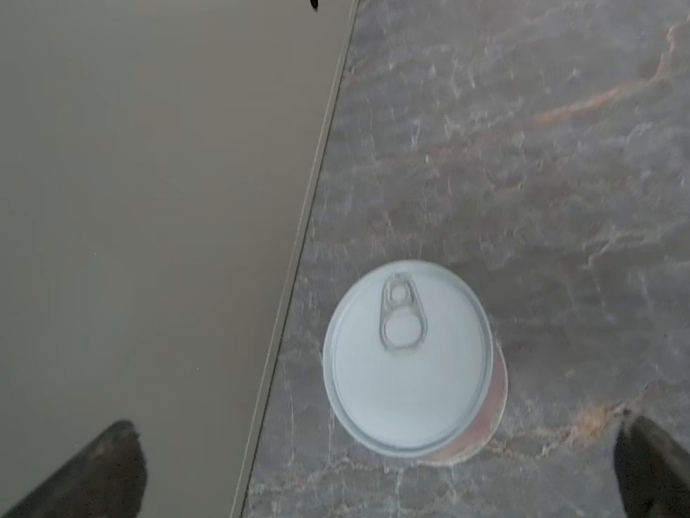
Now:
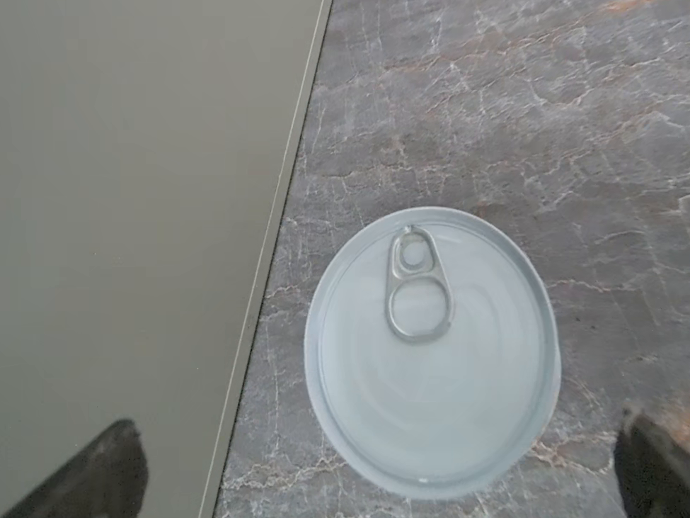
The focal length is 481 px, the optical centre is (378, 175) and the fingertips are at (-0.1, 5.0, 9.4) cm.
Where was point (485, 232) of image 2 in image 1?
[447, 278]
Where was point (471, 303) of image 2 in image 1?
[438, 326]
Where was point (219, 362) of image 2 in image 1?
[249, 388]
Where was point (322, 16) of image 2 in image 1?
[326, 118]
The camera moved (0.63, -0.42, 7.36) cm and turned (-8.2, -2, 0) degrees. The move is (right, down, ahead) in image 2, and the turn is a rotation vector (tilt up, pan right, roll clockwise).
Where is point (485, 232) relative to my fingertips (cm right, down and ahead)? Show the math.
Match in image 1: (447, 278)
Lens distortion: small, but non-square pixels can throw off triangulation
Depth ≈ 14.6 cm
Right of the camera = (x - centre x) * depth / focal length = (485 - 378) * 14.6 / 481 = 3.2 cm
Down from the camera = (y - centre y) * depth / focal length = (232 - 175) * 14.6 / 481 = 1.7 cm
Offset = (right, down, depth) - fingertips = (3.2, 1.7, 14.6) - (-0.1, 5.0, 9.4) = (3.3, -3.3, 5.2) cm
Between the fingers? no
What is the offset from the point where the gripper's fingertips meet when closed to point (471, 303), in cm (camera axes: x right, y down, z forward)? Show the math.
Match in image 1: (438, 326)
Lens distortion: small, but non-square pixels can throw off triangulation
Depth ≈ 14.1 cm
Right of the camera ≈ 2.7 cm
Down from the camera ≈ 3.5 cm
Offset = (right, down, depth) - fingertips = (2.7, 3.5, 14.1) - (-0.1, 5.0, 9.4) = (2.8, -1.5, 4.7) cm
Between the fingers? no
